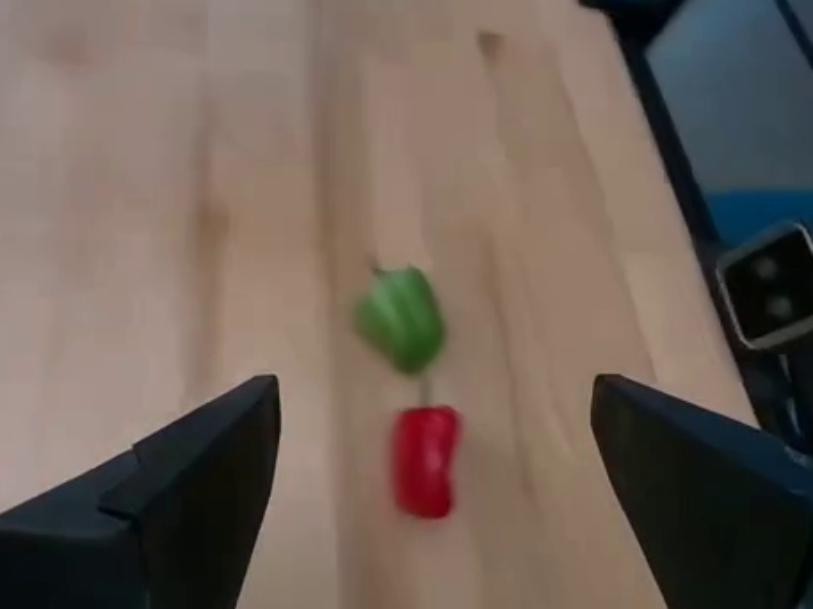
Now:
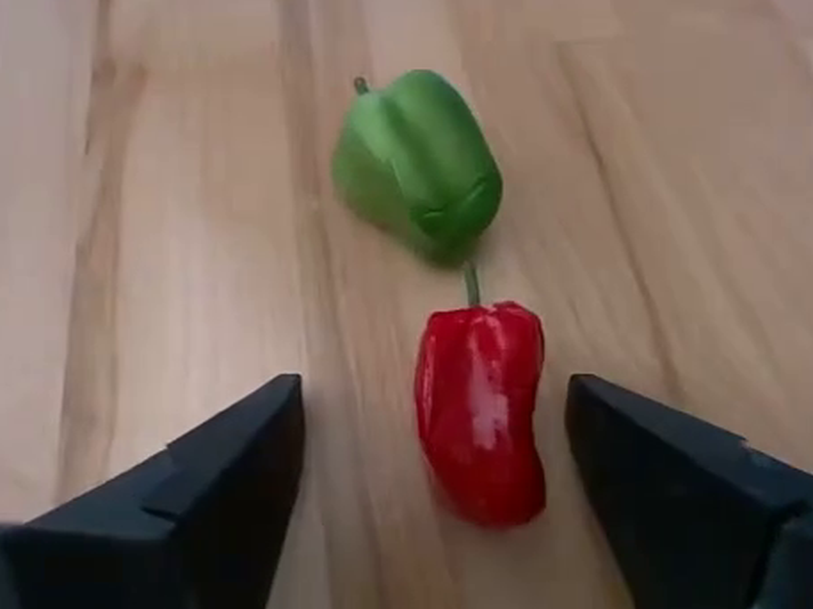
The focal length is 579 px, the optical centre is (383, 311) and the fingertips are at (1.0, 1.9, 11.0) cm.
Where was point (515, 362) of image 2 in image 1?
[445, 437]
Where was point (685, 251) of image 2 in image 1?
[538, 381]
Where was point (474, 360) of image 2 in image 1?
[422, 433]
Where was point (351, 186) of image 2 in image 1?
[362, 325]
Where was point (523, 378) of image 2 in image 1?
[448, 445]
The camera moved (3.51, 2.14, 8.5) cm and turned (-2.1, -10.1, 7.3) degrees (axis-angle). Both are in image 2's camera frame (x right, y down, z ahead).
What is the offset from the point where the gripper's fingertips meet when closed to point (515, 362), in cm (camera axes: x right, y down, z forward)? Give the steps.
In image 1: (445, 437)
Lens distortion: small
Without the rotation = (445, 437) rotated by (2.1, 10.1, -7.3) degrees = (565, 403)
Parallax in x = 565 − 515 = 50 px
Pixels from centre = 565 − 383 = 182 px
Depth = (focal length × move right − pixels from centre × move ahead) / parallax = (579 × 3.51 − 182 × 8.5) / 50 = (2032.29 − 1547) / 50 = 485.29 / 50 = 9.7 cm
Right of the camera = (x − centre x) × depth / focal length = (515 − 383) × 9.7 / 579 = 2.2 cm
Down from the camera = (y − centre y) × depth / focal length = (362 − 311) × 9.7 / 579 = 0.9 cm
Offset = (right, down, depth) − fingertips = (2.2, 0.9, 9.7) − (1.0, 1.9, 11.0) = (1.2, -1.0, -1.3) cm
Is that point where the fingertips would close? maybe
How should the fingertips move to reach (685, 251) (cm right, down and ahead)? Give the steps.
In image 1: (538, 381)
Lens distortion: small
Without the rotation = (538, 381) rotated by (2.1, 10.1, -7.3) degrees = (660, 335)
Parallax in y = 335 − 251 = 84 px
Pixels from centre = 335 − 311 = 24 px
Depth = (focal length × move down − pixels from centre × move ahead) / parallax = (579 × 2.14 − 24 × 8.5) / 84 = (1239.06 − 204) / 84 = 1035.06 / 84 = 12.3 cm
Right of the camera = (x − centre x) × depth / focal length = (685 − 383) × 12.3 / 579 = 6.4 cm
Down from the camera = (y − centre y) × depth / focal length = (251 − 311) × 12.3 / 579 = -1.3 cm
Offset = (right, down, depth) − fingertips = (6.4, -1.3, 12.3) − (1.0, 1.9, 11.0) = (5.4, -3.2, 1.3) cm
Is that point where the fingertips would close? no
